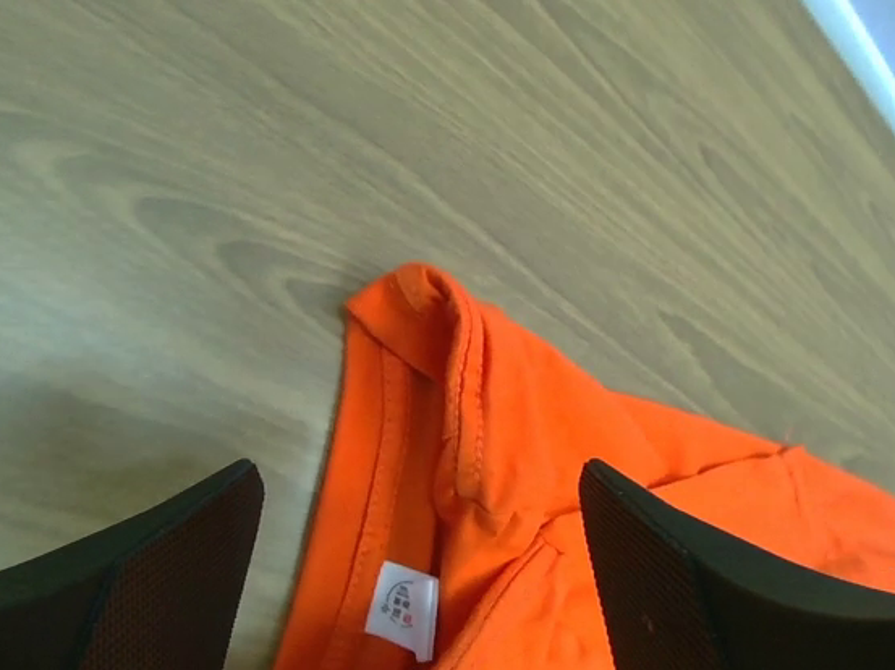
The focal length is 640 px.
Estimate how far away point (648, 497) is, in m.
0.115
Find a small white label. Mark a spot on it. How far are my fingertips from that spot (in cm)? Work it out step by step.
Where the fingertips would meet: at (418, 466), depth ≈ 14.9 cm
Small white label: at (403, 609), depth ≈ 21.8 cm
Forward = object depth − fingertip depth = 21.8 − 14.9 = 6.9 cm
Right of the fingertips ≈ -0.8 cm
Down from the fingertips ≈ 5.7 cm
Distance = √(forward² + right² + down²) = √(6.9² + (-0.8)² + 5.7²) = 9.0 cm
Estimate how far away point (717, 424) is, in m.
0.315
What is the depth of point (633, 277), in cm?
29.5
